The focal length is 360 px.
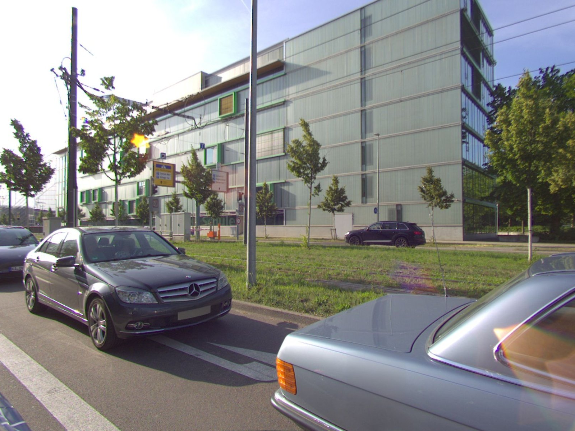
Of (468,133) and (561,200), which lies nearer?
(561,200)

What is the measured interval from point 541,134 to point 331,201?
23.5 metres

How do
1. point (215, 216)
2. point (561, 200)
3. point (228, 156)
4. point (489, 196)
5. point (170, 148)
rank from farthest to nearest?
point (170, 148) → point (228, 156) → point (215, 216) → point (489, 196) → point (561, 200)

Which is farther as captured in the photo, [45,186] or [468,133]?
[468,133]

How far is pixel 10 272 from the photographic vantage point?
27.8 ft

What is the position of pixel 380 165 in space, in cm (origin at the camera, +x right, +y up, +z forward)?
(1027, 540, 3995)

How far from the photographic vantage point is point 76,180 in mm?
14809

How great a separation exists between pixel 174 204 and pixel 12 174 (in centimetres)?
3832

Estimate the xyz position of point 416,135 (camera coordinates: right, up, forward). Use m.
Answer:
(13.31, 8.02, 37.51)

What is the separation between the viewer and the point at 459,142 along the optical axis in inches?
1375

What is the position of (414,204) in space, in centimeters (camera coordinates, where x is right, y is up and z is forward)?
(1307, 113, 3739)

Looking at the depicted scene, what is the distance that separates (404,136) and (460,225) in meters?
10.5

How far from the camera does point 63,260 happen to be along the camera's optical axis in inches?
182

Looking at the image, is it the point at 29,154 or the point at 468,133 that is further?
the point at 468,133

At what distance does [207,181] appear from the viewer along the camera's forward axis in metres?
25.9

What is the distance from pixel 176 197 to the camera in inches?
2226

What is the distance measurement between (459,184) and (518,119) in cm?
2393

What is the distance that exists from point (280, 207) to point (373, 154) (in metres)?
14.6

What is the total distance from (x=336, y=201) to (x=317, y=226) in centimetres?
849

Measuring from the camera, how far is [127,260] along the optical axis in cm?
575

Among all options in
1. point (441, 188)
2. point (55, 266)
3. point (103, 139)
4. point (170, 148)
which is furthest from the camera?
point (170, 148)

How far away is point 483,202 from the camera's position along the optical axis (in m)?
37.7

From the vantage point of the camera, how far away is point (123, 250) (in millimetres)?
6029
